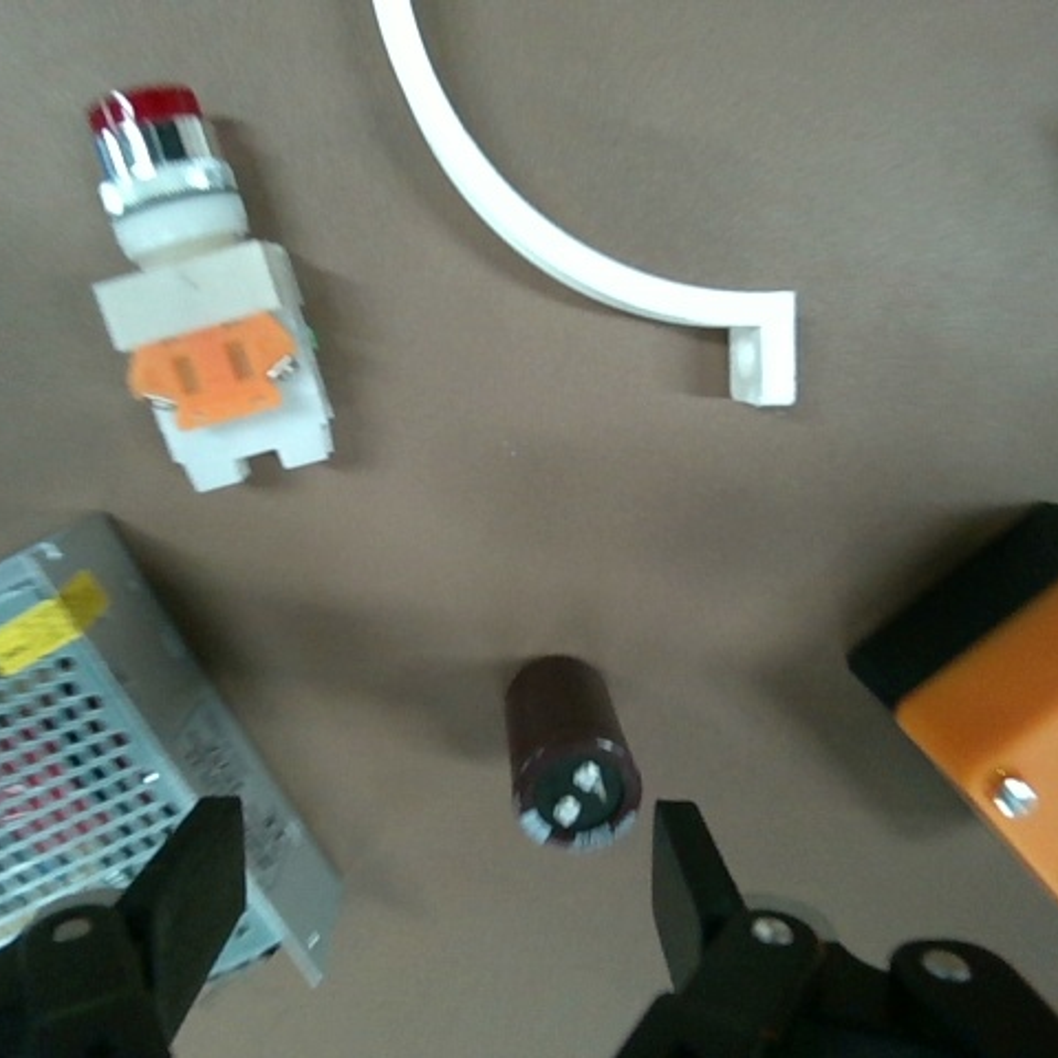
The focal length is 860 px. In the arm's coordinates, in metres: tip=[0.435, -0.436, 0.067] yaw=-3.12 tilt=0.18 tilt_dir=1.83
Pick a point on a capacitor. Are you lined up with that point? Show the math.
Capacitor: pixel (569, 754)
Going straight down, the gripper lands at: (451, 702)
Offset right in the image ≈ 0.027 m
Offset up in the image ≈ 0.009 m (measured in the arm's xy plane; from this camera angle, the point appears below the landing spot)
Image right, in the arm's axes = (cos(yaw), sin(yaw)) = (cos(-3.12), sin(-3.12)) = (-1.000, -0.022)
Image up, in the arm's axes = (-sin(yaw), cos(yaw)) = (0.022, -1.000)
Move = offset right × image right + offset up × image up = 0.027 × (-1.000, -0.022) + 0.009 × (0.022, -1.000) = (-0.027, -0.010) m
Target = tip + move = (0.435, -0.436) + (-0.027, -0.010) = (0.408, -0.446) m
Length of the move = √((-0.027)² + (-0.010)²) = 0.029 m
Lined up (within 0.02 m)? 0.029 ≥ 0.02, so no
